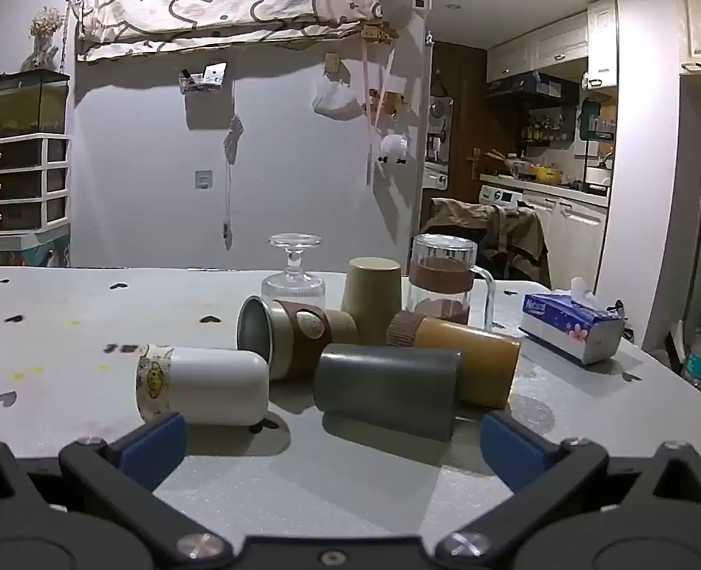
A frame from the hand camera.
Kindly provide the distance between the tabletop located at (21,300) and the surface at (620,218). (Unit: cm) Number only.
212
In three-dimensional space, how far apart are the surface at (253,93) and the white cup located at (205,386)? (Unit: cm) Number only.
115
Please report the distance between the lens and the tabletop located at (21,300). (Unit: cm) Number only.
57
